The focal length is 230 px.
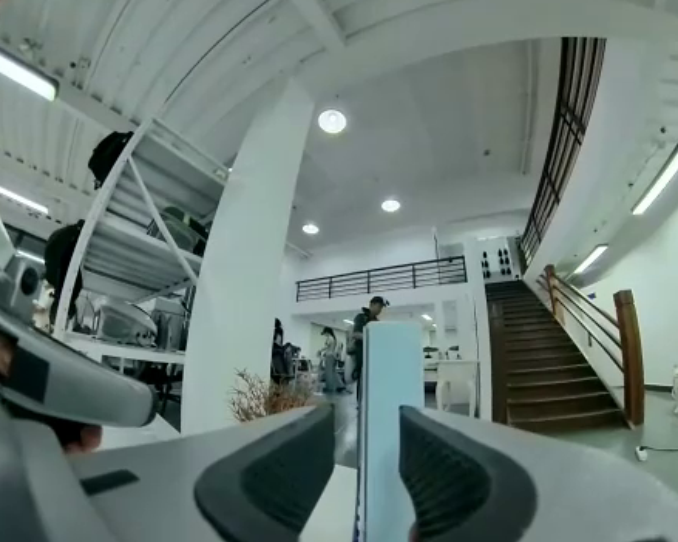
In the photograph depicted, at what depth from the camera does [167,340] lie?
4.893 meters

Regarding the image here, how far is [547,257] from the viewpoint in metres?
3.158

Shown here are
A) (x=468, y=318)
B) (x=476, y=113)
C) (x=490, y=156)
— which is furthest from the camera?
(x=490, y=156)

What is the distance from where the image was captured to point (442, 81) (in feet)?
13.035

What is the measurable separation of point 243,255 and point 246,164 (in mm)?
468

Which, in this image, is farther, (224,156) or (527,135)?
(527,135)

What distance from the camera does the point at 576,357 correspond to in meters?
1.881

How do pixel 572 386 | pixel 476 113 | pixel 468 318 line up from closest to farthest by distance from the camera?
pixel 572 386 < pixel 468 318 < pixel 476 113

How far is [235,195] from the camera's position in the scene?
3.151 feet

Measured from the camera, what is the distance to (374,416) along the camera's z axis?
0.434 ft

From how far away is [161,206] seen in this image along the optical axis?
1.281 m

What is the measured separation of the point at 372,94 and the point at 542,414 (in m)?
6.174

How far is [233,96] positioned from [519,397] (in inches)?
150.88

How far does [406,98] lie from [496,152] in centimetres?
294.5

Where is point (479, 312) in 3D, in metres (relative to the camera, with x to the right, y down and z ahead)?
(1.369, 0.393, 1.995)

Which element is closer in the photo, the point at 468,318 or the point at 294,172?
the point at 294,172

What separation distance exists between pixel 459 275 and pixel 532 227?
249.1 centimetres

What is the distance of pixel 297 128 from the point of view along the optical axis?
1254mm

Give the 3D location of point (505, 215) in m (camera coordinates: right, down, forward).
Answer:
(4.799, -1.729, 5.728)

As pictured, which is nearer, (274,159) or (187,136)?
(274,159)

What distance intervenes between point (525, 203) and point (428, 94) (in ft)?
13.057

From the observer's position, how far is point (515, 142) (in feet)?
15.895

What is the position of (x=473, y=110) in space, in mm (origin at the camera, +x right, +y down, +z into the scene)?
(3030, -3881, 4401)
